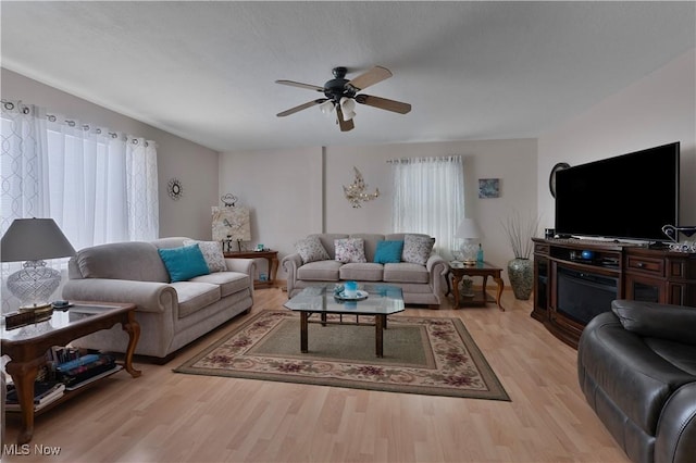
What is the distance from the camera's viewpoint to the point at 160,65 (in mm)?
2383

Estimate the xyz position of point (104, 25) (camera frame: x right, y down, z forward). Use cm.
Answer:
(-154, -131, 190)

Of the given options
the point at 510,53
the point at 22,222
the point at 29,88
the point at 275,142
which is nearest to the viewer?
the point at 22,222

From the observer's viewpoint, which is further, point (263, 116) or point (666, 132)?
point (263, 116)

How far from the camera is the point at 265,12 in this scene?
1779 millimetres

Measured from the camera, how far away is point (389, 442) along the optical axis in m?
1.52

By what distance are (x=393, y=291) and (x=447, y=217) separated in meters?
2.19

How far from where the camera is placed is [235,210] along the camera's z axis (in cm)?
502

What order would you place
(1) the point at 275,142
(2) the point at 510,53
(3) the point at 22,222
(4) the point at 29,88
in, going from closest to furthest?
(3) the point at 22,222 < (2) the point at 510,53 < (4) the point at 29,88 < (1) the point at 275,142

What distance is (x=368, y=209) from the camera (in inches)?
199

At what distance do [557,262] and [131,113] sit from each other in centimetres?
496

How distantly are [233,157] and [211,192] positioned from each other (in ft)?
2.51

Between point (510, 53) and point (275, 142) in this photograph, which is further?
point (275, 142)

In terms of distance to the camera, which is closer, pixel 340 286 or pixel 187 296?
pixel 187 296

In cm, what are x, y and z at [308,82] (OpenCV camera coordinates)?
(-35, -132, 264)

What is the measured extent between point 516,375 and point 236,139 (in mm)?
4547

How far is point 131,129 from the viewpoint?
3.63m

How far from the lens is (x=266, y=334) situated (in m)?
2.97

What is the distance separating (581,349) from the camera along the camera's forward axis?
1.76 metres

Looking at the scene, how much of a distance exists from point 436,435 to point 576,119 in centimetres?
386

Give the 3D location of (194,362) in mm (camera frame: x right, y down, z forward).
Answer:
(-1221, 1040, 2379)

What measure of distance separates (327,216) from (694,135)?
4.17 meters

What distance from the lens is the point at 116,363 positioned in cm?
216
